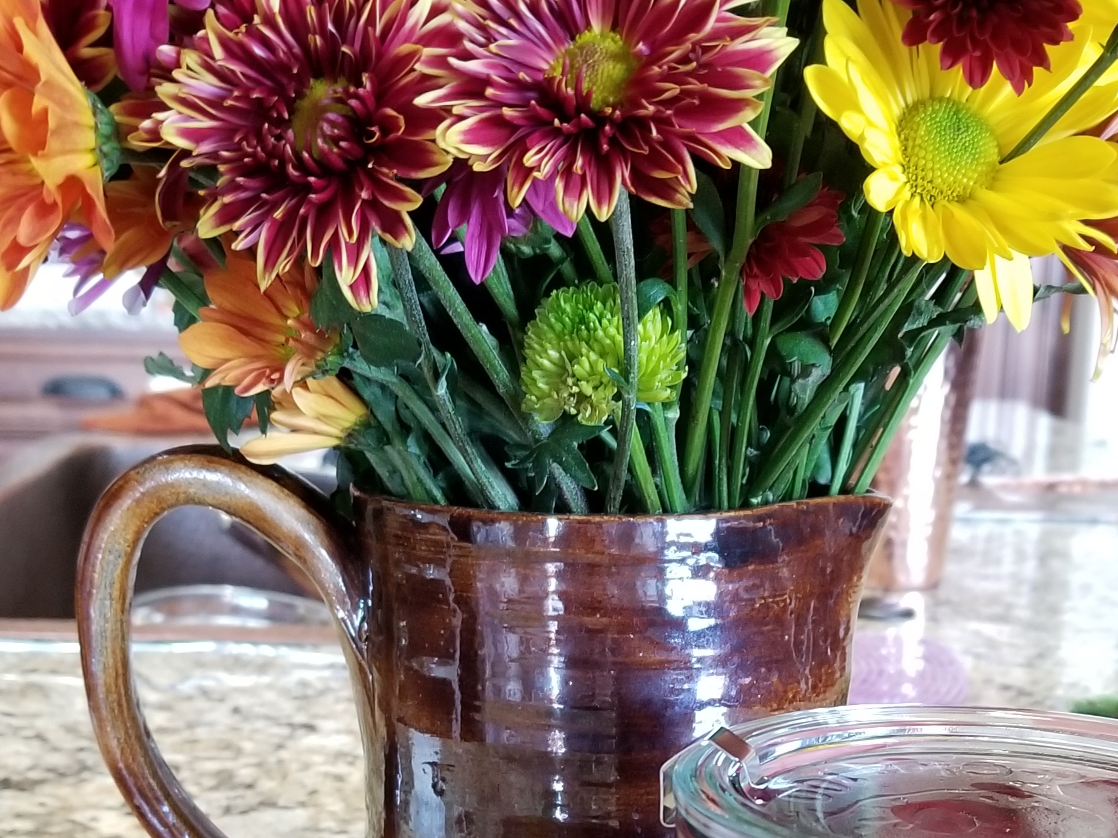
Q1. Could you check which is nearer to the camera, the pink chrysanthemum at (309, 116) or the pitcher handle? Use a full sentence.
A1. Between the pink chrysanthemum at (309, 116) and the pitcher handle, the one more in the foreground is the pink chrysanthemum.

